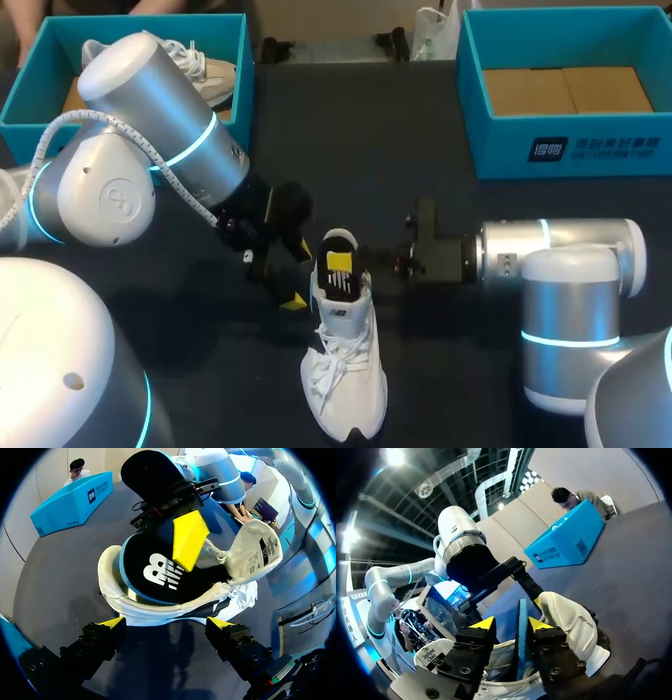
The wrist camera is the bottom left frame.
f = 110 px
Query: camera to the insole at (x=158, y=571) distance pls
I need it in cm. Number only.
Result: 10
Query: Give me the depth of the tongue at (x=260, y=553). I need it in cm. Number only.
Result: 9
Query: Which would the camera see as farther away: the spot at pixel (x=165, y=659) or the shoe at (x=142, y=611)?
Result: spot at pixel (x=165, y=659)
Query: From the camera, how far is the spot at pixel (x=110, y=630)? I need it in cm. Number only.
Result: 7
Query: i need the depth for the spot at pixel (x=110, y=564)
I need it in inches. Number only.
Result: 3
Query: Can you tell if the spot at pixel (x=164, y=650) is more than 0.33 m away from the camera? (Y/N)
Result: N
